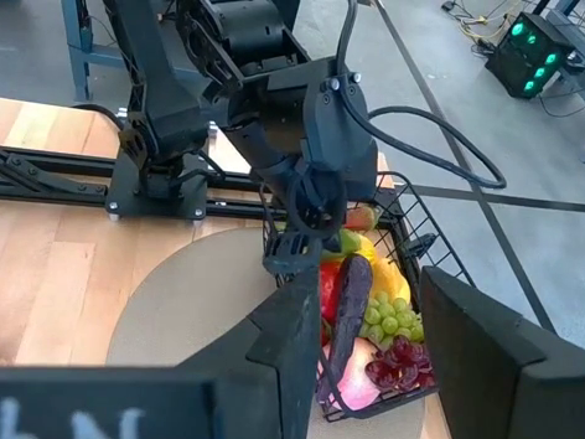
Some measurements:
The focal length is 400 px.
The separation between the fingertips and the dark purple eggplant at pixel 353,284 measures 0.34 meters.
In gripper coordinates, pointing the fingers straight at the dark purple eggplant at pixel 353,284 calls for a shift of 0.02 meters right and 0.16 meters down.
